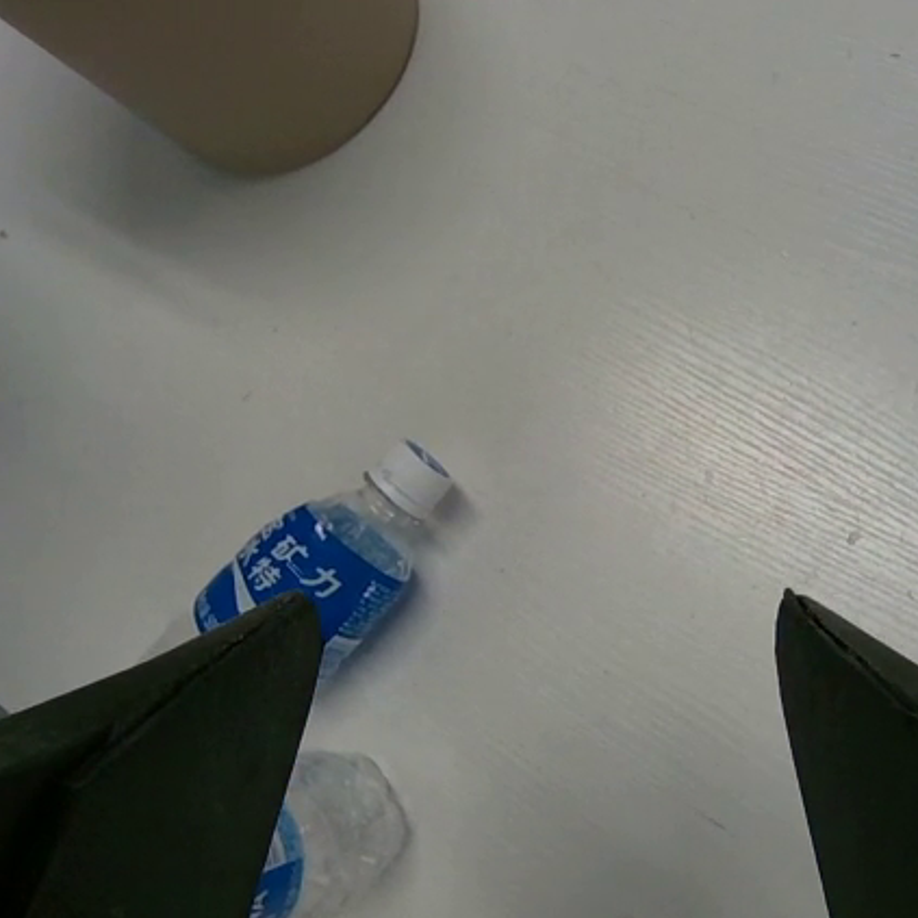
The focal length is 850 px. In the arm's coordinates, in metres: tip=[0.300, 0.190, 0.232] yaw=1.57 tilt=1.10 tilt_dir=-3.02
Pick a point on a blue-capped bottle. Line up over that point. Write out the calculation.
Blue-capped bottle: at (337, 550)
Going straight down, the gripper lands at: (690, 659)
Offset right in the image ≈ -0.134 m
Offset up in the image ≈ 0.041 m
Image right, in the arm's axes = (cos(yaw), sin(yaw)) = (cos(1.57), sin(1.57)) = (0.001, 1.000)
Image up, in the arm's axes = (-sin(yaw), cos(yaw)) = (-1.000, 0.001)
Move = offset right * image right + offset up * image up = -0.134 * (0.001, 1.000) + 0.041 * (-1.000, 0.001) = (-0.041, -0.134) m
Goal = tip + move = (0.300, 0.190) + (-0.041, -0.134) = (0.259, 0.056) m
Length of the move = sqrt((-0.041)^2 + (-0.134)^2) = 0.140 m
Lined up to begin with (within 0.02 m)? 0.140 >= 0.02, so no
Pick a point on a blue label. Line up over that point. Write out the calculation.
Blue label: at (281, 886)
Going straight down, the gripper lands at: (690, 659)
Offset right in the image ≈ -0.125 m
Offset up in the image ≈ -0.078 m
Image right, in the arm's axes = (cos(yaw), sin(yaw)) = (cos(1.57), sin(1.57)) = (0.001, 1.000)
Image up, in the arm's axes = (-sin(yaw), cos(yaw)) = (-1.000, 0.001)
Move = offset right * image right + offset up * image up = -0.125 * (0.001, 1.000) + (-0.078) * (-1.000, 0.001) = (0.078, -0.125) m
Goal = tip + move = (0.300, 0.190) + (0.078, -0.125) = (0.378, 0.065) m
Length of the move = sqrt(0.078^2 + (-0.125)^2) = 0.147 m
Lined up to begin with (within 0.02 m)? 0.147 >= 0.02, so no
